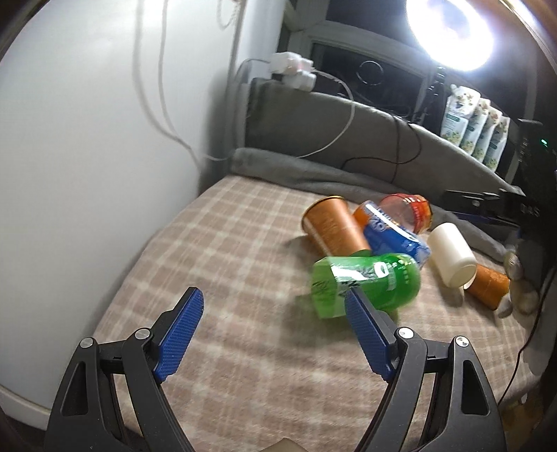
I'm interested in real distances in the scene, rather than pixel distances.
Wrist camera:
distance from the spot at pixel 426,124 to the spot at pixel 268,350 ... 0.626 metres.
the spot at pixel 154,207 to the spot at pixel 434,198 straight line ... 0.574 metres.
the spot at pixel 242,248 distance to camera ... 0.269 metres.
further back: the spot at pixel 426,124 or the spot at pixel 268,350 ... The spot at pixel 426,124.
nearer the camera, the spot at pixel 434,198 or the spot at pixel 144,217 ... The spot at pixel 144,217.
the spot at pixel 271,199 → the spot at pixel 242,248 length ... 0.137 metres.
